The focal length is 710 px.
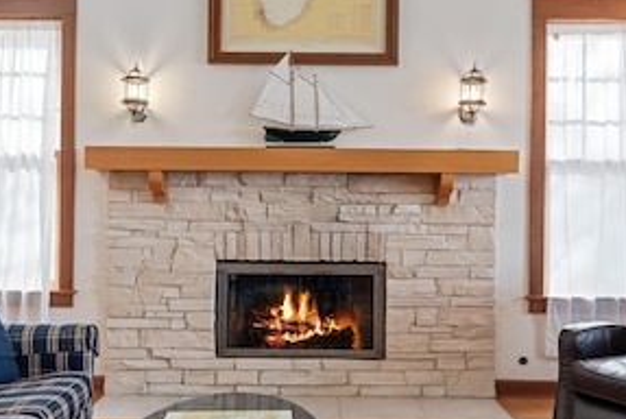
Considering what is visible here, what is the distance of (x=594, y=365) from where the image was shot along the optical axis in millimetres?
3423

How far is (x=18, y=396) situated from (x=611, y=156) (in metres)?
3.65

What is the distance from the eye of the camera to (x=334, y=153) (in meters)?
4.20

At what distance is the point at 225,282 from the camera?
14.6 ft

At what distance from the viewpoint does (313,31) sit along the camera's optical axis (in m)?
4.43

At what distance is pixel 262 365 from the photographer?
14.4 ft

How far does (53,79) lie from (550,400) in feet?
12.2

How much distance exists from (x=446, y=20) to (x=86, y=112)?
2.34 m

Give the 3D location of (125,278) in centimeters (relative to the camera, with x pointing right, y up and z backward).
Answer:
(-117, -42, -437)

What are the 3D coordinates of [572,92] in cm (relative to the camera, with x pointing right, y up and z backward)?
(164, 74, -449)

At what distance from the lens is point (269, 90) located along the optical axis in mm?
4304

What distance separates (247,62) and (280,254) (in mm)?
1222

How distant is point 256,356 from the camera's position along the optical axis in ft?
14.4

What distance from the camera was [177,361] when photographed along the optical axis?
438 cm

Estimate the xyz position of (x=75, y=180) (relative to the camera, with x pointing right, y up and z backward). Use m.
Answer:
(-1.51, 0.19, -4.46)

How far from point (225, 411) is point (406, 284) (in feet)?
6.69

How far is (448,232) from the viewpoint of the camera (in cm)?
442

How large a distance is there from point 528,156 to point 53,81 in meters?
3.05
